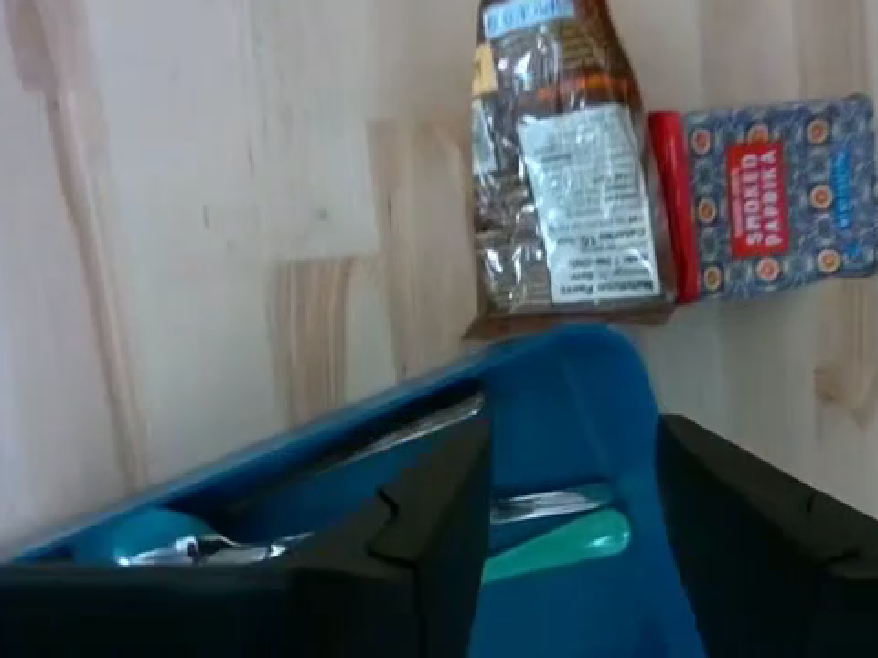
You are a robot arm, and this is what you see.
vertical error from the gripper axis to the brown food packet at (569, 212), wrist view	27 millimetres up
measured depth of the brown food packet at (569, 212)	195 millimetres
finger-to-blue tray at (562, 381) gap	123 millimetres
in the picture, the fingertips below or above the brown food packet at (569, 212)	below
